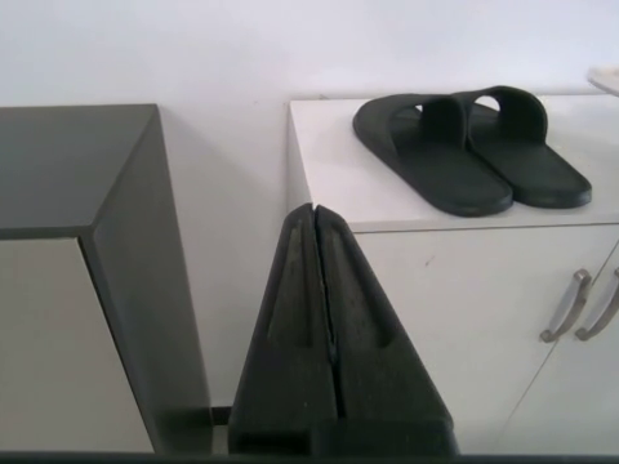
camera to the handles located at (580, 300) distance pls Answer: 39 cm
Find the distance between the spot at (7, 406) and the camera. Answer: 41 cm
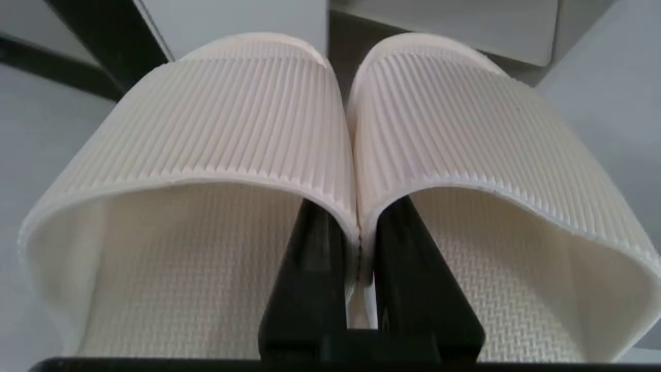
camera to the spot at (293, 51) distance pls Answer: 16 cm
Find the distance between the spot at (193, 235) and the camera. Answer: 15 cm
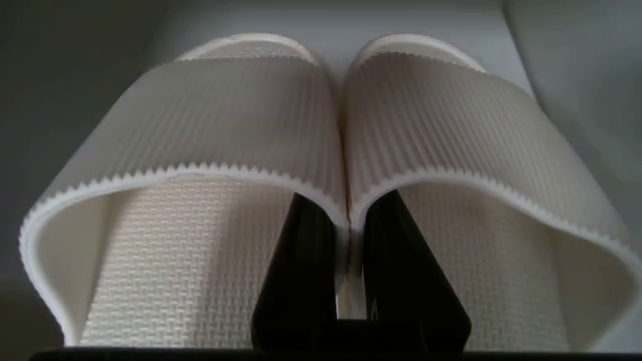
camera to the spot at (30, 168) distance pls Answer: 18 cm
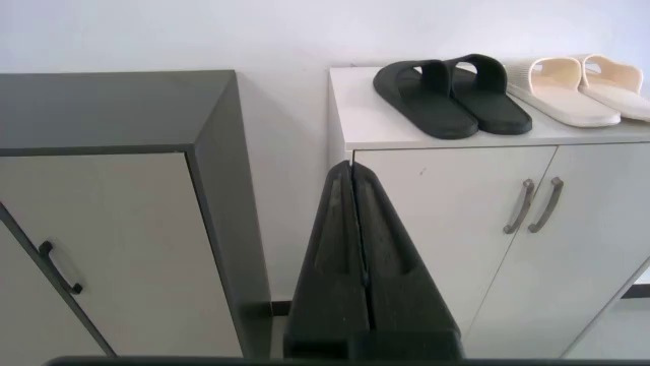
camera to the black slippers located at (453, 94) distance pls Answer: 44 cm
